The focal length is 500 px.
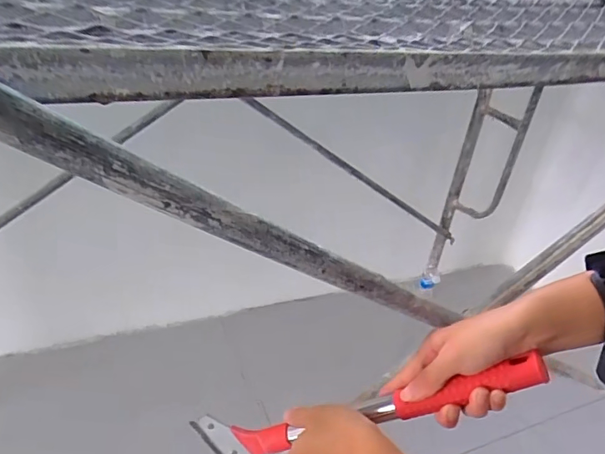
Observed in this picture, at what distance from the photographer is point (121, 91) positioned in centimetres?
39.2

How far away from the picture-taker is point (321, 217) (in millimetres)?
1627

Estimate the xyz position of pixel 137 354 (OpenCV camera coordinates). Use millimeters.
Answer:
(-535, 416, 1641)

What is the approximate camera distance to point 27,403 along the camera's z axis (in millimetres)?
1515

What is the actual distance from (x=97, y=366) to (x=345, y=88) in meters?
1.436

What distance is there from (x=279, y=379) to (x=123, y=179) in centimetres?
157.5

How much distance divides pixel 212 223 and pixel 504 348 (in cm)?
23.4

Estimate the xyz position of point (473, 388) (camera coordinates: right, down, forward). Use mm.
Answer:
(131, 124, 366)

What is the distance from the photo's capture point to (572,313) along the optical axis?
1.138 feet

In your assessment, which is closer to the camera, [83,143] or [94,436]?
[83,143]

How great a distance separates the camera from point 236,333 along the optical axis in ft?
5.517

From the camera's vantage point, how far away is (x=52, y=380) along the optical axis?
61.65 inches

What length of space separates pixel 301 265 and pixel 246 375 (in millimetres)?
1463

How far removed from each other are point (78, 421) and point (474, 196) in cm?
151.7

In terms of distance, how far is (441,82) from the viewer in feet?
1.763

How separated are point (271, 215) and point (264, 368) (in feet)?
1.767

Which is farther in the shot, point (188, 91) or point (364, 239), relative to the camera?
point (364, 239)

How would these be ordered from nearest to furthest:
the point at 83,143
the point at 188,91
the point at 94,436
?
the point at 83,143
the point at 188,91
the point at 94,436

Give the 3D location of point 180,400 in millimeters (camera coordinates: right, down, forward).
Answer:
(-403, 577, 1655)

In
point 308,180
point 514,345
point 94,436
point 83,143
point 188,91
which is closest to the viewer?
point 83,143

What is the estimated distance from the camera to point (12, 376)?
153.0 cm

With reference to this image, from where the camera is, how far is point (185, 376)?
1658 mm

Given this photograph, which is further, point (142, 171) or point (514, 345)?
point (514, 345)
